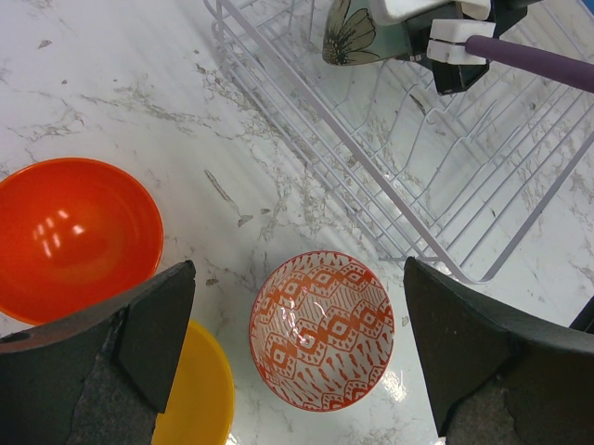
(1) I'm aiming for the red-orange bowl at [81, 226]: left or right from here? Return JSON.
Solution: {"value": "left"}
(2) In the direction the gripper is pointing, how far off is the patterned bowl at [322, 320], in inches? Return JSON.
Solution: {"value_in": 2.3}
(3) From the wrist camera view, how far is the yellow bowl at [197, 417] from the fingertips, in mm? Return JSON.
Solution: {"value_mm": 164}
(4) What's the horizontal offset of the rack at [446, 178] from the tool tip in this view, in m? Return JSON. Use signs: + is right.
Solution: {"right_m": 0.164}
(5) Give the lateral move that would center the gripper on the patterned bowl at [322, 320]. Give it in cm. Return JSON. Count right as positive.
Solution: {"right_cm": 2.0}
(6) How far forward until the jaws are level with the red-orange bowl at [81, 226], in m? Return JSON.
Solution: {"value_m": 0.088}
